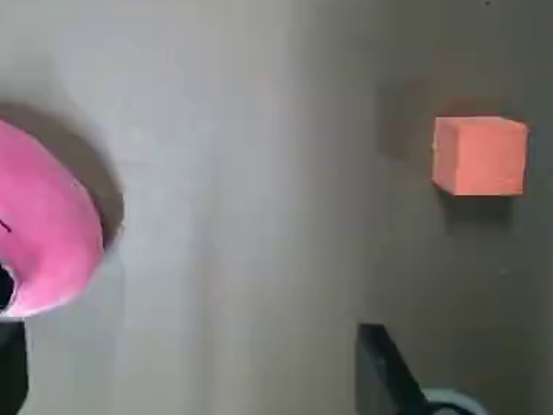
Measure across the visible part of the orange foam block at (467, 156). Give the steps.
Physical span ≈ 8.0 cm
Edges: (433, 156), (526, 156)
Apparent span = 526 - 433 = 93 px
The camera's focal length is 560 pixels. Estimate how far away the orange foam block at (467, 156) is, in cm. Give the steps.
Depth = focal length * physical span / apparent span = 560 * 8.0 / 93 = 48.2 cm
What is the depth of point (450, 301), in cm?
58.2
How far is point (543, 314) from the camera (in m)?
0.584
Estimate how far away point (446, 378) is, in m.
0.600
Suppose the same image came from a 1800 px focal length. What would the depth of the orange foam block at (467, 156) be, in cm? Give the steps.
Depth = focal length * physical span / apparent span = 1800 * 8.0 / 93 = 154.8 cm
